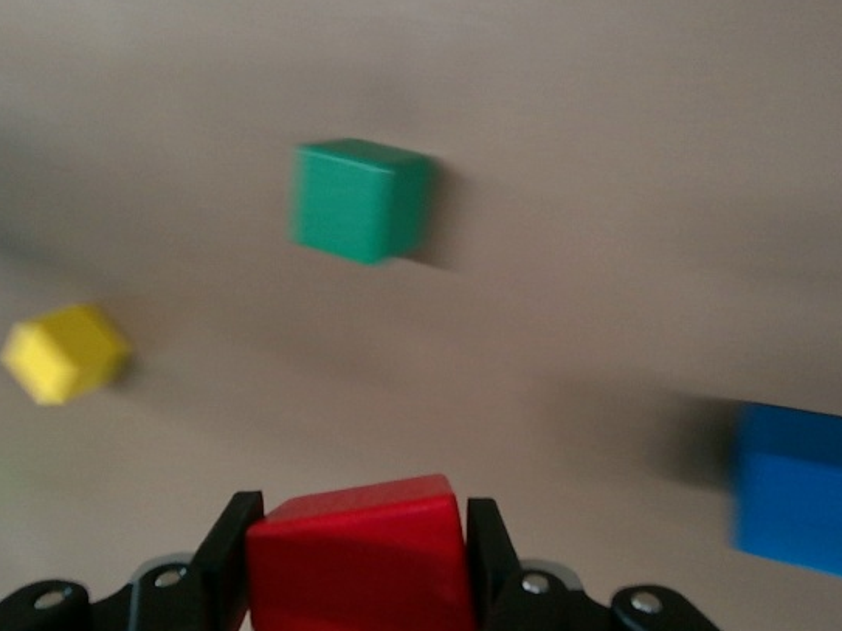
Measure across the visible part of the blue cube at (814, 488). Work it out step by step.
Actual size ≈ 6.5 cm
Opposite edges: (801, 567), (828, 414)
Size in the image = √((828 − 801)² + (567 − 414)²) = 155 px
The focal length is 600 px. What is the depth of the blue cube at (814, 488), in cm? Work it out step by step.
Distance from the camera = focal length × actual size / size in the image = 600 × 6.5 / 155 = 25.2 cm
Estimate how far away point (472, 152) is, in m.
0.294
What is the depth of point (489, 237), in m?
0.304
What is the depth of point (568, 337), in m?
0.303
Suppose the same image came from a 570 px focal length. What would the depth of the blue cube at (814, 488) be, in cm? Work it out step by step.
Distance from the camera = focal length × actual size / size in the image = 570 × 6.5 / 155 = 23.9 cm
